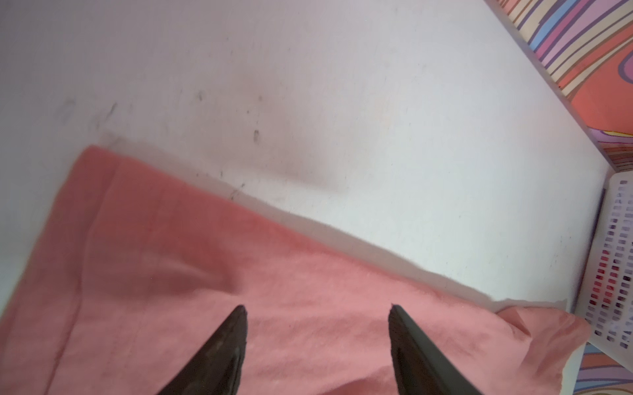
For this image, determine the depth of the point at (211, 132).
Answer: 106 mm
For this image, determine the depth of the point at (275, 19).
Answer: 113 mm
For this image, determine the depth of the point at (525, 118).
Answer: 243 mm
For this image, determine the depth of the point at (287, 267).
Answer: 128 mm
For this image, determine the depth of the point at (548, 377).
Answer: 343 mm
For this image, determine the depth of the point at (351, 291).
Answer: 155 mm
What's the spatial distance between the point at (548, 377) and the point at (287, 267)?
Answer: 488 mm
need distance the point at (525, 118) to the point at (351, 291)
Answer: 264 mm
